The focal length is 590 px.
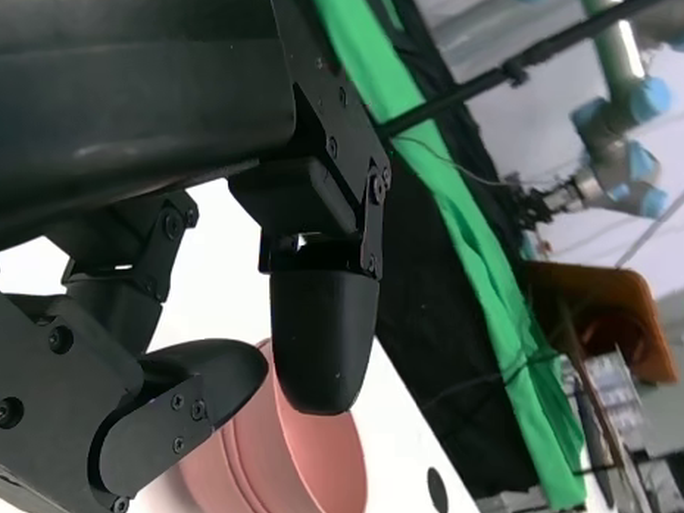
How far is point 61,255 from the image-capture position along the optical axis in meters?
0.321

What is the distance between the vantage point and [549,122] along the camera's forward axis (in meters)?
1.848

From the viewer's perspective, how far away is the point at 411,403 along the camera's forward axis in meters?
0.716

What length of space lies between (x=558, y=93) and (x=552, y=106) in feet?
0.132

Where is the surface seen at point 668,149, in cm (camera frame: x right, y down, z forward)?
(93.4, -30.6, 174.3)

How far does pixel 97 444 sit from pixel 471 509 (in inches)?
29.81

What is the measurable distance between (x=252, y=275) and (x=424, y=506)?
1.098 ft

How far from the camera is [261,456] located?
0.293 meters

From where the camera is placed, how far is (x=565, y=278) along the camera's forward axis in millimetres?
1194

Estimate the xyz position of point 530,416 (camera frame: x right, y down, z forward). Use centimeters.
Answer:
(32.0, 27.4, 99.8)

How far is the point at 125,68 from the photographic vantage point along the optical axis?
71mm

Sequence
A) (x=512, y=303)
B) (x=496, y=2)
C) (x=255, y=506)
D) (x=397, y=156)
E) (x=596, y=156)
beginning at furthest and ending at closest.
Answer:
(x=496, y=2)
(x=596, y=156)
(x=512, y=303)
(x=397, y=156)
(x=255, y=506)

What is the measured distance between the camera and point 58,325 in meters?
0.086

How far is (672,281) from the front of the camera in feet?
6.127

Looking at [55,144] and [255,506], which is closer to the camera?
[55,144]

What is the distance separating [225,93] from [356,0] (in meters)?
0.792

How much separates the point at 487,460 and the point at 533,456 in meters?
0.082

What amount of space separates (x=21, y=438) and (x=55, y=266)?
0.261 meters

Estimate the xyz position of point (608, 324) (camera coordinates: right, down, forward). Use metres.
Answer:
(0.499, 0.129, 1.117)

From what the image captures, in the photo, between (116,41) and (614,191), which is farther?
(614,191)

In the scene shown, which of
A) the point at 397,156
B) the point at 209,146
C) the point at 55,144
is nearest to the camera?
the point at 55,144

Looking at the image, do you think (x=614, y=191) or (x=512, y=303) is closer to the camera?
(x=512, y=303)

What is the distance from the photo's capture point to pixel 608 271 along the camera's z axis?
1119 millimetres
